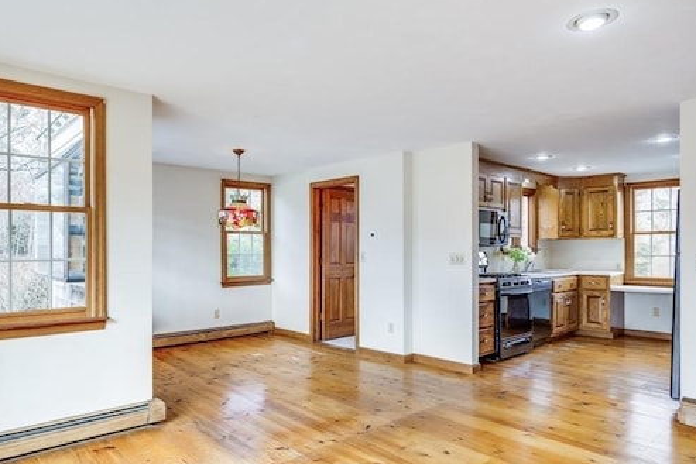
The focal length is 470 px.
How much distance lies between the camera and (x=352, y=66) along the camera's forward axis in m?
2.84

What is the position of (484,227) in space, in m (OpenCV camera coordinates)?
(1.54, -0.04, 5.54)

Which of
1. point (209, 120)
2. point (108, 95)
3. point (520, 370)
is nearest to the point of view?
point (108, 95)

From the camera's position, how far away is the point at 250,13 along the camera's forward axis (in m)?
2.16

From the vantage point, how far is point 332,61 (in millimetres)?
2740

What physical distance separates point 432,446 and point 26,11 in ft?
10.6

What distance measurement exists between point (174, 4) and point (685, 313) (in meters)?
3.88

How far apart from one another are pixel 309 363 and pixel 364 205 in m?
1.93

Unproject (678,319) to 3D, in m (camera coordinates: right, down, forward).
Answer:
(2.61, 0.70, 3.96)

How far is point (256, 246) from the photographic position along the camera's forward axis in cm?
683

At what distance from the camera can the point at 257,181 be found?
22.3ft

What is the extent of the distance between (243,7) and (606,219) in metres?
6.41

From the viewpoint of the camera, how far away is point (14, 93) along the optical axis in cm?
273

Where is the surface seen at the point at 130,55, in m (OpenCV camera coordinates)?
(-1.22, -0.99, 2.59)

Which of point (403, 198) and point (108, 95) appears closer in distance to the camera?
point (108, 95)

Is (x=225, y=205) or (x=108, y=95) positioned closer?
(x=108, y=95)

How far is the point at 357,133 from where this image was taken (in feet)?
14.6

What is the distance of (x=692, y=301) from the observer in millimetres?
3574

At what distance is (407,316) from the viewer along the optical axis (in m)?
5.25

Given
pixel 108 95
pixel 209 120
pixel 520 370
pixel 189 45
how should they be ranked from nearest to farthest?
pixel 189 45, pixel 108 95, pixel 209 120, pixel 520 370

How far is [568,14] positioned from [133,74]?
2.40 metres

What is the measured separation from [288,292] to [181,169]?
7.29 feet
